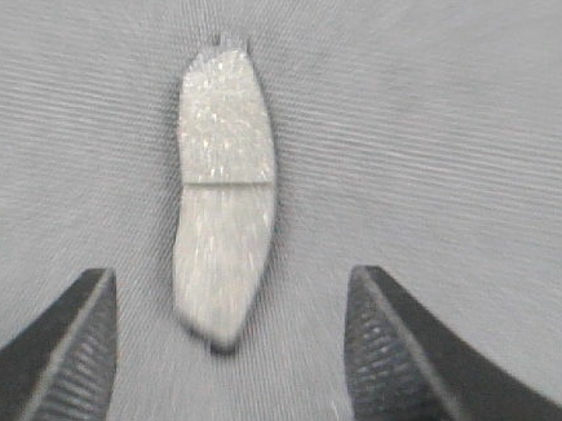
Which lies at a shorter distance from the camera: the spot at (500, 172) or the spot at (489, 366)? The spot at (489, 366)
Say whether the spot at (393, 89) is located less than 500 millimetres from the camera that shot this. Reply YES or NO. YES
Estimate how far the spot at (500, 172) lies from the spot at (393, 89) in the physical scene. 51 millimetres
